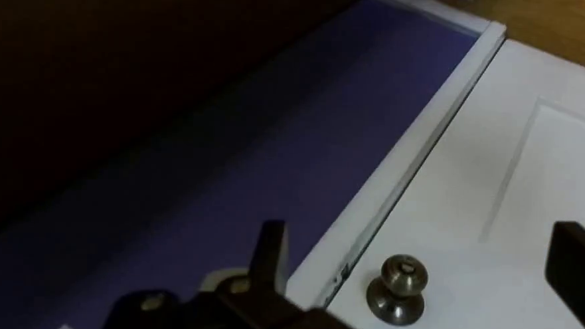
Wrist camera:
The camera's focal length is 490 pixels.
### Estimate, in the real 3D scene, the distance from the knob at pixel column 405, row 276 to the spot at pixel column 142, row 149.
408mm

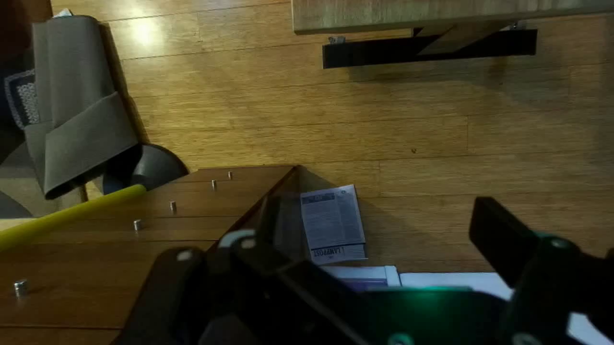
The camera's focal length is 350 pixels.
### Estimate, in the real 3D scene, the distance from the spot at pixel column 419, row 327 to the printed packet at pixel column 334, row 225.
760mm

